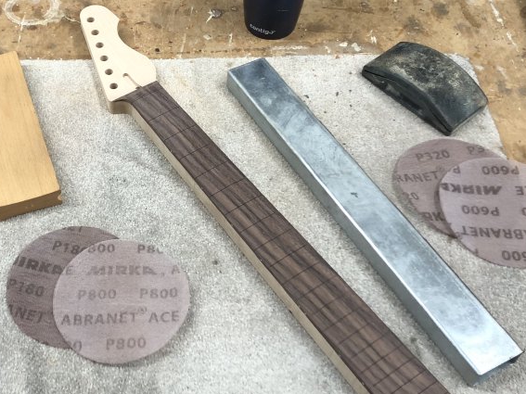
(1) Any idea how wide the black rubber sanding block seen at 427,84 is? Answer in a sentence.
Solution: The black rubber sanding block seen at 427,84 measures 8.0 centimetres across.
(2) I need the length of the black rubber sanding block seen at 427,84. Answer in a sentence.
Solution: The length of the black rubber sanding block seen at 427,84 is about 14.2 centimetres.
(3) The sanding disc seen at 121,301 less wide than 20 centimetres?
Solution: Yes.
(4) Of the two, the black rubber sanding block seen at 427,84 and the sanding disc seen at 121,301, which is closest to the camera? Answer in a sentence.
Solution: The nearer to the camera, of the black rubber sanding block seen at 427,84 and the sanding disc seen at 121,301, is the sanding disc.
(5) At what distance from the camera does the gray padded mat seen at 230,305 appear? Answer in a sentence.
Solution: The gray padded mat seen at 230,305 is at a depth of 97.5 centimetres.
